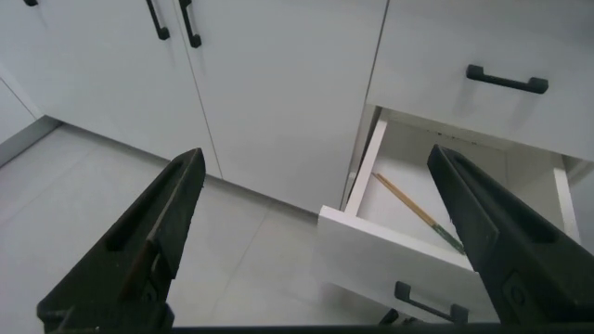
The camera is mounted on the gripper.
farther object (the white cabinet doors @ (277, 83) | pixel (302, 192)) ... Pixel (302, 192).
pixel (232, 62) distance to camera ... 61.5 centimeters.
depth at pixel (398, 44) ... 46.6 centimeters.
range pixel (232, 62) to the white cabinet doors @ (277, 83) ... 10.0 centimeters.
nearer the camera, pixel (43, 168) or pixel (311, 286) ... Pixel (311, 286).
distance from camera to pixel (18, 105) ... 107.7 centimeters.
